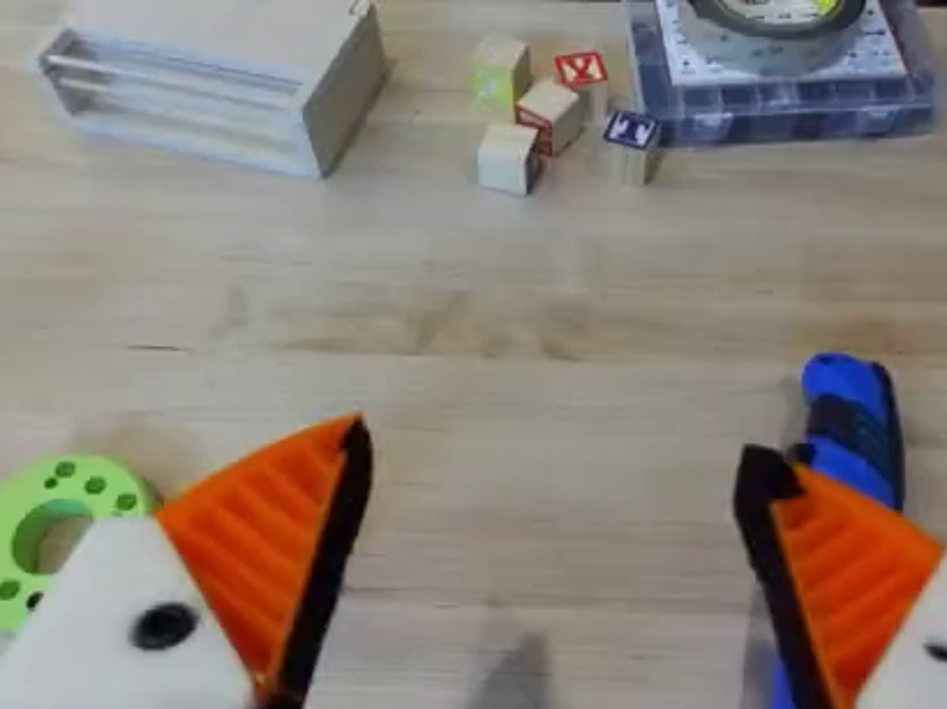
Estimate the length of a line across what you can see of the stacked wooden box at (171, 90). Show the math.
True size ≈ 20.3 cm
Edges: (54, 90), (379, 90)
Size in the image = 379 − 54 = 325 px
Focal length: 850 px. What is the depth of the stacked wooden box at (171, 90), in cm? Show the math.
Distance = focal length × true size / size in the image = 850 × 20.3 / 325 = 53.1 cm
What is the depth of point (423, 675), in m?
0.379
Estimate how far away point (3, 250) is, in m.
0.505
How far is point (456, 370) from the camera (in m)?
0.459
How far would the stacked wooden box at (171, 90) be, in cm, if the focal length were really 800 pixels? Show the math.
Distance = focal length × true size / size in the image = 800 × 20.3 / 325 = 50.0 cm
